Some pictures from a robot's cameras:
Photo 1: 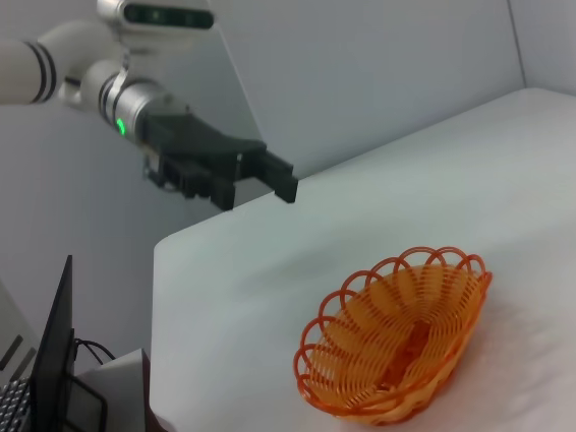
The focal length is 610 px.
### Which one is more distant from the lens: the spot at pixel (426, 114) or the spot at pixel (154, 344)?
The spot at pixel (426, 114), it's more distant.

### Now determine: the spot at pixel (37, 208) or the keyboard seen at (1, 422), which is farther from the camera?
Looks like the spot at pixel (37, 208).

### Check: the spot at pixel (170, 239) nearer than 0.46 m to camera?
no

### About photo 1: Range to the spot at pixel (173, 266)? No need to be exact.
Roughly 0.78 m.

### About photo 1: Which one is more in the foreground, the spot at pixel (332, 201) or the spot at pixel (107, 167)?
the spot at pixel (332, 201)

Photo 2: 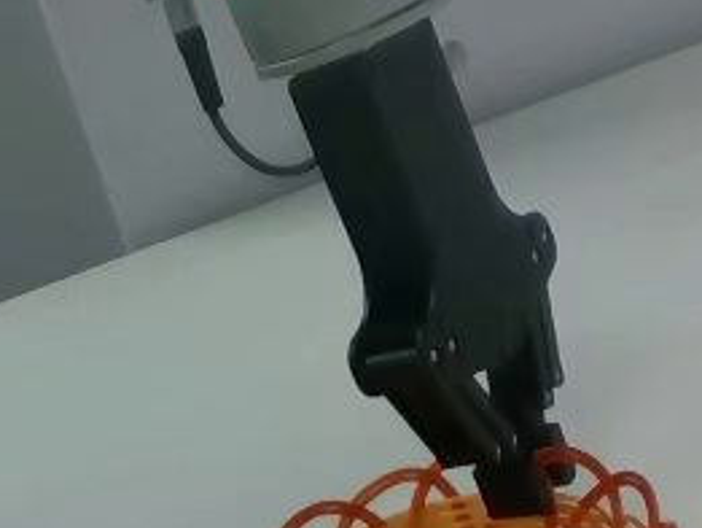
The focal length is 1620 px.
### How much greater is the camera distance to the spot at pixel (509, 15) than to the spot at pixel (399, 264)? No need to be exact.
About 0.46 m further away.

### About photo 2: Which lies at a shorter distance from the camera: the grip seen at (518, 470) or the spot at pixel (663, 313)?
The grip seen at (518, 470), by the look of it.

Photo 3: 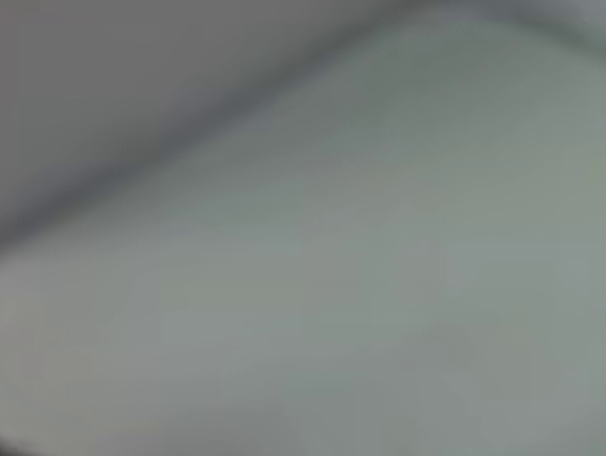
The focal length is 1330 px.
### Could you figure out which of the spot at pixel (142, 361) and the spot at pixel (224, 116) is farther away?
That's the spot at pixel (224, 116).

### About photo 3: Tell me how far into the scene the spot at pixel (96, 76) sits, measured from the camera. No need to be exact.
That's 0.86 m.

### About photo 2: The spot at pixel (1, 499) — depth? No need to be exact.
I'd estimate 0.66 m.

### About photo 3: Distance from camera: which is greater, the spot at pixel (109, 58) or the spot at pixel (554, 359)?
The spot at pixel (109, 58), it's more distant.

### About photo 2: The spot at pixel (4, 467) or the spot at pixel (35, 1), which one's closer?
the spot at pixel (4, 467)

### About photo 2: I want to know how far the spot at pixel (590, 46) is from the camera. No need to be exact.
0.93 m.

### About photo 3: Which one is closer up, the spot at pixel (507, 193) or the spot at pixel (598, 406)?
The spot at pixel (598, 406) is closest.

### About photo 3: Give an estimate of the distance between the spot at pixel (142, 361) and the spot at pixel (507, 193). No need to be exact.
0.21 m or so.

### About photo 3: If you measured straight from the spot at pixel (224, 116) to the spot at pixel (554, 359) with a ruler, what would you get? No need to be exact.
0.38 m or so.

